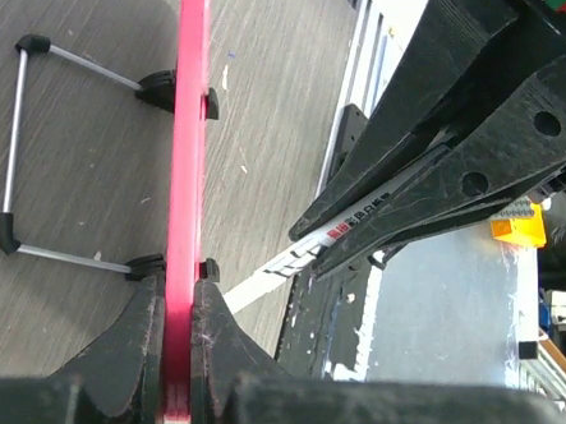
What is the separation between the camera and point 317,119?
63.2 centimetres

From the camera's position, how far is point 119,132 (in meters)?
0.409

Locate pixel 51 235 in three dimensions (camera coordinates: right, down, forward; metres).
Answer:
(-0.152, 0.015, 0.344)

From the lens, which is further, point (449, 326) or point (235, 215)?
point (449, 326)

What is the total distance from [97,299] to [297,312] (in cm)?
21.7

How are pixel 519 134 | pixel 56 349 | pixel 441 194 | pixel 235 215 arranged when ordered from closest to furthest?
pixel 519 134 < pixel 441 194 < pixel 56 349 < pixel 235 215

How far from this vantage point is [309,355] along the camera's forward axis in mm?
523

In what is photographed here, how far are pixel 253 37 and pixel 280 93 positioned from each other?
0.063 meters

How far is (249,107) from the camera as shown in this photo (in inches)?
21.28

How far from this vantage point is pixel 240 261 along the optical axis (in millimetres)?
482

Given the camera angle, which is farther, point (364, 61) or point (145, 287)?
point (364, 61)

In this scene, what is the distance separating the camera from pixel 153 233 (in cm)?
41.2

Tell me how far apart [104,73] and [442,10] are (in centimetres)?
30.5

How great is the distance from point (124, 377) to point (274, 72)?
0.538 m

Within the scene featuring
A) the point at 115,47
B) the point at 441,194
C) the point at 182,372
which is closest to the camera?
the point at 182,372

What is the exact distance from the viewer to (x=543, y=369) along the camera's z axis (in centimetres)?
93.2

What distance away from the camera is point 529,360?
0.915 m

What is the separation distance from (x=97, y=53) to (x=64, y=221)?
14.1cm

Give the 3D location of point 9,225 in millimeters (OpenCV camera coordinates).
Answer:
(-168, 8, 317)

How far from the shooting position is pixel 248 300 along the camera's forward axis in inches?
8.78

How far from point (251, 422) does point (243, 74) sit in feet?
1.753

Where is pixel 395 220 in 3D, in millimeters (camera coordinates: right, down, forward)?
(39, 3, 206)
